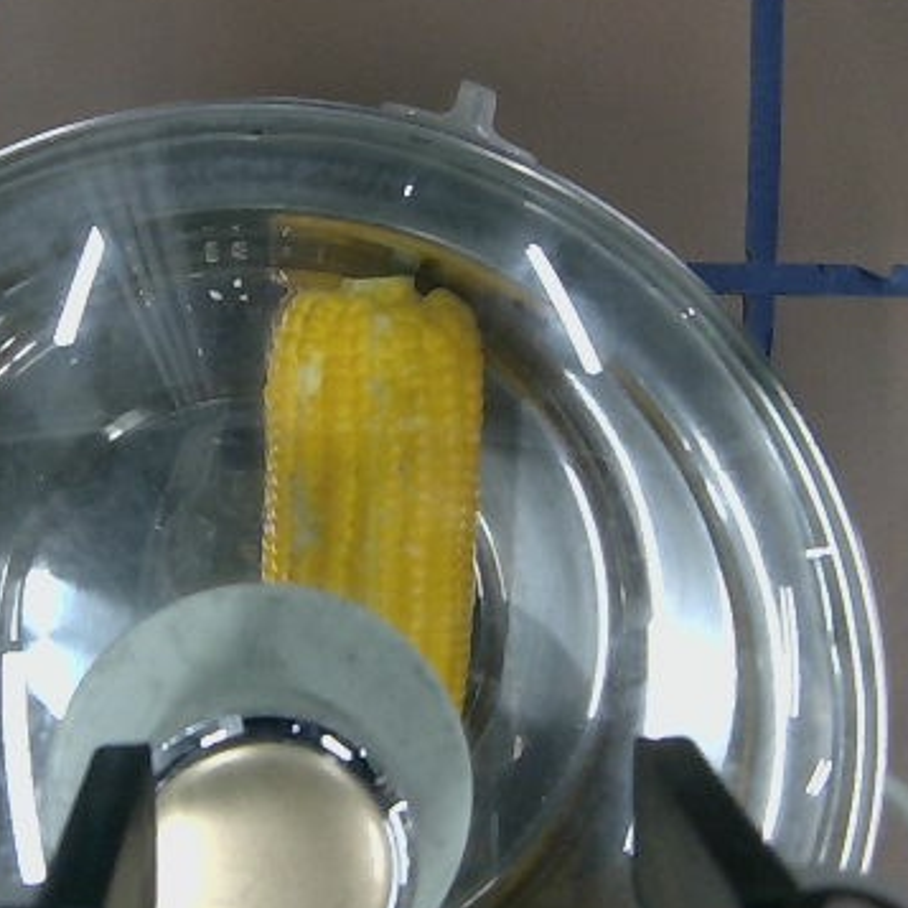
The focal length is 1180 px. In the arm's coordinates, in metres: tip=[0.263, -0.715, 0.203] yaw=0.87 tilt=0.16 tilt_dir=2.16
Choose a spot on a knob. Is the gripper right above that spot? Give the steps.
Knob: pixel (273, 850)
Where the gripper would land: (387, 786)
Error right in the image ~ -0.016 m
Error up in the image ~ -0.007 m
Image right, in the arm's axes = (cos(yaw), sin(yaw)) = (cos(0.87), sin(0.87)) = (0.645, 0.764)
Image up, in the arm's axes = (-sin(yaw), cos(yaw)) = (-0.764, 0.645)
Move = error right * image right + error up * image up = -0.016 * (0.645, 0.764) + (-0.007) * (-0.764, 0.645) = (-0.005, -0.017) m
New position = tip + move = (0.263, -0.715) + (-0.005, -0.017) = (0.258, -0.732) m
Length of the move = sqrt((-0.005)**2 + (-0.017)**2) = 0.018 m
Lined up (within 0.02 m)? 0.018 < 0.02, so yes
